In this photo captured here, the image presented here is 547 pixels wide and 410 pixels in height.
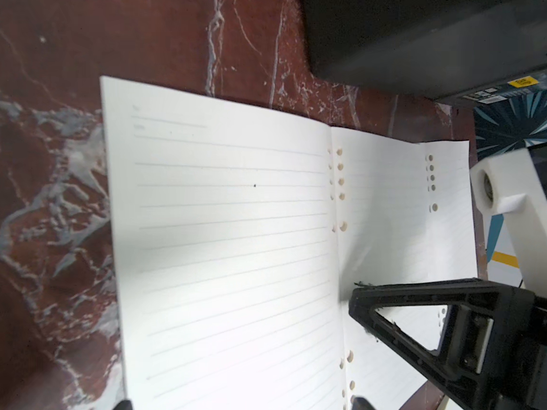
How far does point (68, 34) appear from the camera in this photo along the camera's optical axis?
0.364 ft

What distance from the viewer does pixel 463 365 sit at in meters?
0.182

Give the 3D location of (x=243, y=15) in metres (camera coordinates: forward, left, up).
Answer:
(0.175, 0.017, 0.093)

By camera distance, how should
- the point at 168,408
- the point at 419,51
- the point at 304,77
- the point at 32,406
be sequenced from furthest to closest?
the point at 304,77
the point at 419,51
the point at 168,408
the point at 32,406

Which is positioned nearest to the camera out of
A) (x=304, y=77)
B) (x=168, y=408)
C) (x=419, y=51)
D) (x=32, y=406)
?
(x=32, y=406)

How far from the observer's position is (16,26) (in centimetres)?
10.0

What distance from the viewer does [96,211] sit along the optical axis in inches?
4.43

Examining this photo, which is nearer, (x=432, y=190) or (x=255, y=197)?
(x=255, y=197)

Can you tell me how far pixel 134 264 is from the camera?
0.120 meters

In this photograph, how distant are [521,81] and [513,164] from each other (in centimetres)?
17.0

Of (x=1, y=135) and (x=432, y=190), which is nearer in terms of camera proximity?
(x=1, y=135)

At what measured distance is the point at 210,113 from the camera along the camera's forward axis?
15.4 cm

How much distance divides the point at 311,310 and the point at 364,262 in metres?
0.070

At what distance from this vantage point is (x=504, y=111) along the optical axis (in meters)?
0.536

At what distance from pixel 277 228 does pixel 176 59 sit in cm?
9.4

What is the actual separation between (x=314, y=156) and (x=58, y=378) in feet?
0.561

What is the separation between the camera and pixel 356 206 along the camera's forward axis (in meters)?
0.245

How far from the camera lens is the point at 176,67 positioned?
0.143 m

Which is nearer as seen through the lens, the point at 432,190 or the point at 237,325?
the point at 237,325

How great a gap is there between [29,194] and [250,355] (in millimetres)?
119

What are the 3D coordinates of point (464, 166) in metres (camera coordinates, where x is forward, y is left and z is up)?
(0.445, -0.242, 0.044)

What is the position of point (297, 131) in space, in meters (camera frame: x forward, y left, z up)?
(0.201, -0.013, 0.041)

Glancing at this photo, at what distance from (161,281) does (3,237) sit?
0.056 meters
